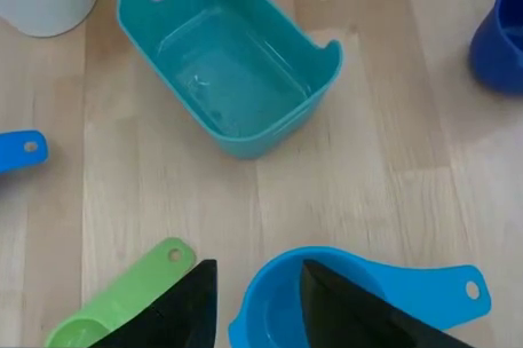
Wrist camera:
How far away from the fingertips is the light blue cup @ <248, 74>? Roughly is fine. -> Approximately 24 centimeters
